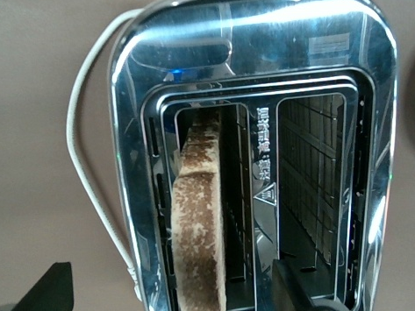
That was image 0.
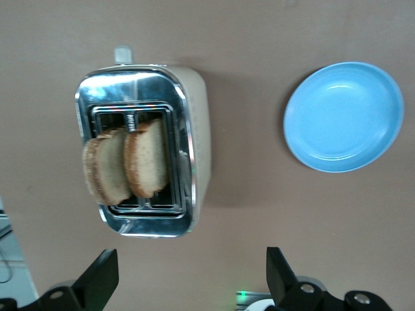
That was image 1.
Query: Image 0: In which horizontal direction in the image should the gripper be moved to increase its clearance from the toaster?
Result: left
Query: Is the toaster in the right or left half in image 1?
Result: left
